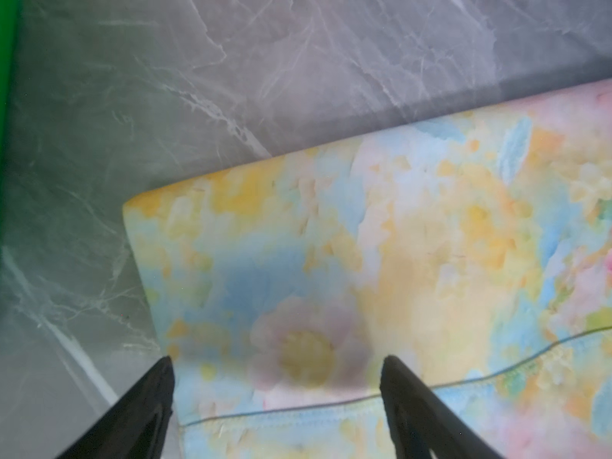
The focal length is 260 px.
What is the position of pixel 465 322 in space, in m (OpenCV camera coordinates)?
(0.069, 0.038, 0.121)

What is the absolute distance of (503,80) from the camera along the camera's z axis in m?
0.138

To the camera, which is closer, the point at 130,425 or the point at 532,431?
the point at 130,425

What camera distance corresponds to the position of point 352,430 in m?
0.117

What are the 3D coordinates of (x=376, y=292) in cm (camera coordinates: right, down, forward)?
(3.0, 2.6, 11.8)

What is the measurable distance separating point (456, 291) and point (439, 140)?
0.063 meters

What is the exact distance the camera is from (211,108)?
0.117m

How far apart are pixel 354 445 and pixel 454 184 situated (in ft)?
0.383

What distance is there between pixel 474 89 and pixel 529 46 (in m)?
0.038

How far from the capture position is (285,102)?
0.401 feet

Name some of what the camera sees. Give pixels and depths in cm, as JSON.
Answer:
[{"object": "floral skirt", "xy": [379, 246], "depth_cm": 11.7}]

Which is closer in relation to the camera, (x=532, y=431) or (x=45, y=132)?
(x=45, y=132)

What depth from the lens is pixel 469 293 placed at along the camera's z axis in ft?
0.397

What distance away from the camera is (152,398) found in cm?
7.0

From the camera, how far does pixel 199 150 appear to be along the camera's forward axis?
0.116 metres

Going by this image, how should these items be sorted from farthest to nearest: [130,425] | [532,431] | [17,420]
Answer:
[532,431] > [17,420] > [130,425]

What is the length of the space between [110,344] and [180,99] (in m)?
0.110

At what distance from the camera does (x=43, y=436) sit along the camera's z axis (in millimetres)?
102
